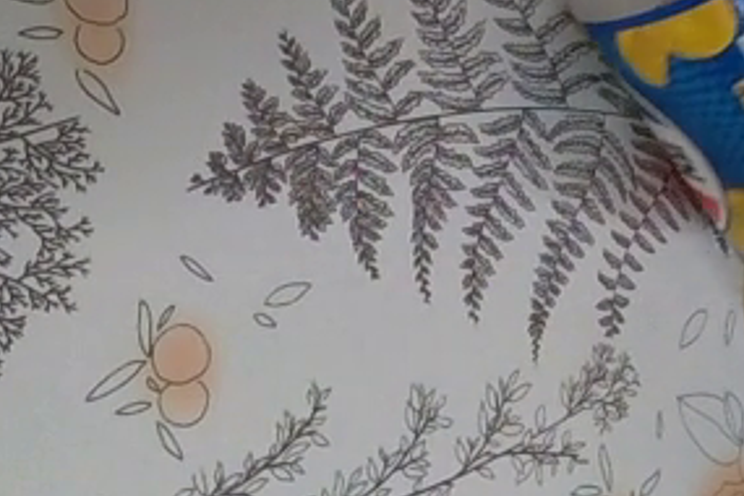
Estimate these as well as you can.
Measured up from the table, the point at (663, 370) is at 0.0 cm.
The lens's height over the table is 15.7 cm.
